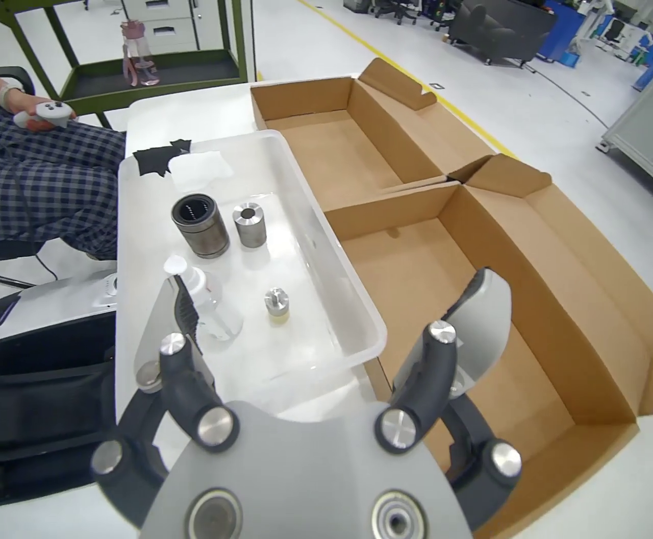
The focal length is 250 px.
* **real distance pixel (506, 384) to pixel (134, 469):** 34.8 cm
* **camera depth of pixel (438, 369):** 7.3 cm
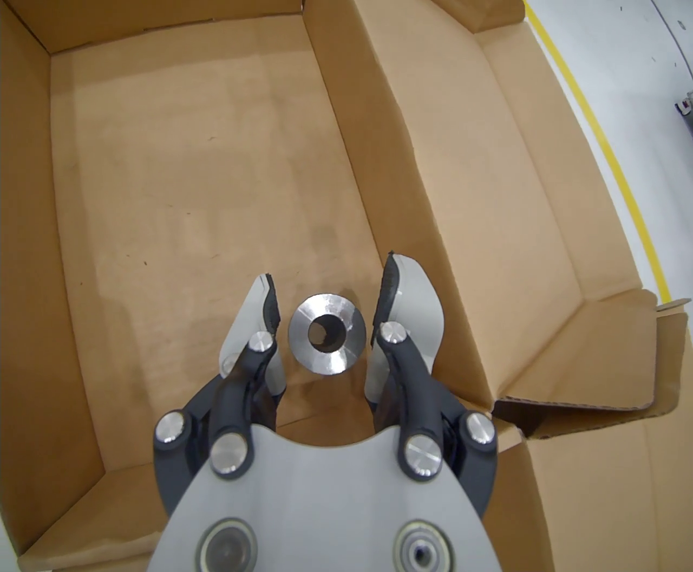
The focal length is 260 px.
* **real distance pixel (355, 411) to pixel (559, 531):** 12.1 cm
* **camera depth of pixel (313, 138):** 19.4 cm
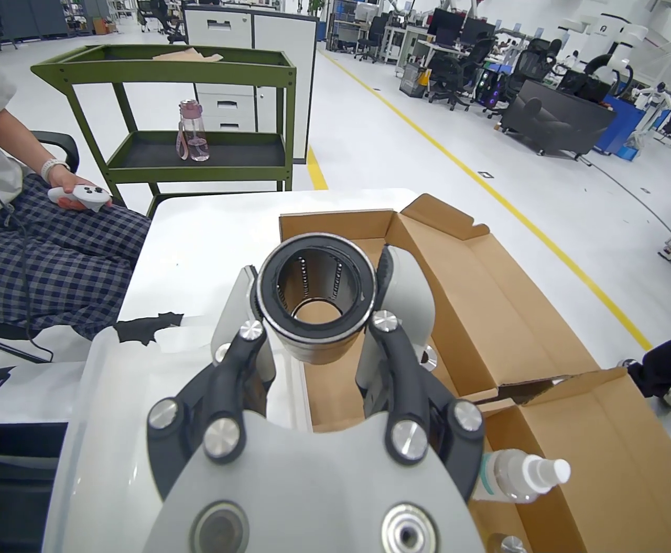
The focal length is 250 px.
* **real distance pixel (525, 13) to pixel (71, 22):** 870.3 cm
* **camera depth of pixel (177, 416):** 6.8 cm
